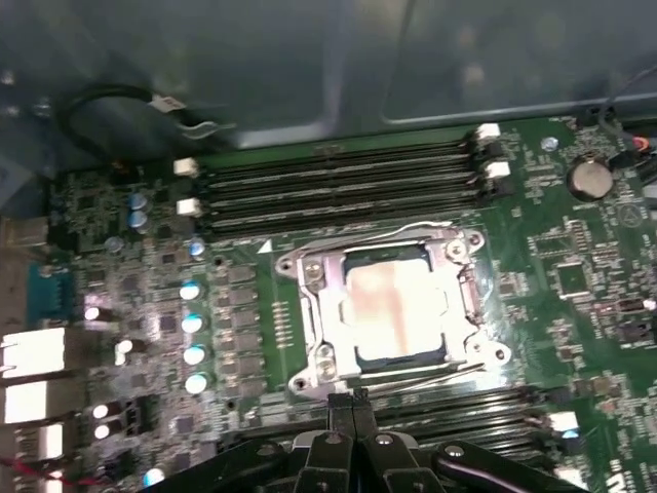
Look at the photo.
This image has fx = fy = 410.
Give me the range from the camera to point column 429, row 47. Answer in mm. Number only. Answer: 157
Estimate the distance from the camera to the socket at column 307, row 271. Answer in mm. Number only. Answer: 193
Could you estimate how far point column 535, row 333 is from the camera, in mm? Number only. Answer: 194
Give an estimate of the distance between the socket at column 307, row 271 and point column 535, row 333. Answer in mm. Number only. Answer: 113
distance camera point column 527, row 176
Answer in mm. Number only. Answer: 212
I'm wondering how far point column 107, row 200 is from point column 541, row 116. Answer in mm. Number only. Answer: 233
